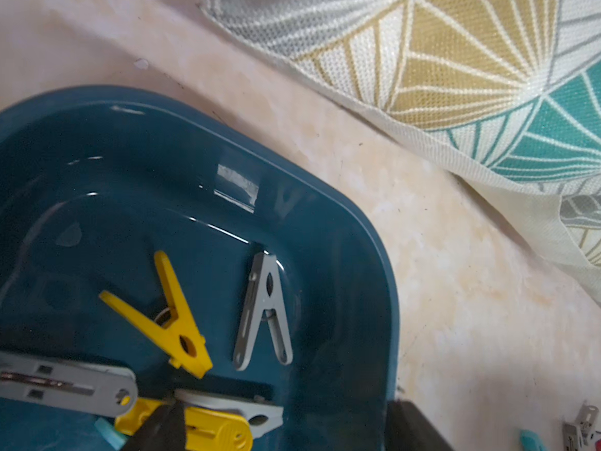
Looking at this photo, what's the depth of the spot at 200,55?
Answer:
Roughly 19.2 cm.
If I drew a straight line from the spot at 200,55 to the spot at 509,84, how long would it be?
Answer:
Roughly 15.4 cm.
Which of the two, the spot at 60,251 or the spot at 591,46, is further from the camera?
Answer:
The spot at 591,46.
Is the spot at 413,169 nearer to the camera than the spot at 509,84, or the other way round?
Answer:
The spot at 509,84.
Depth of the spot at 470,202 minus depth of the spot at 210,276?
Answer:
Roughly 16.8 cm.
How far is the spot at 210,276 away from the spot at 413,169?
Answer:
Roughly 19.6 cm.
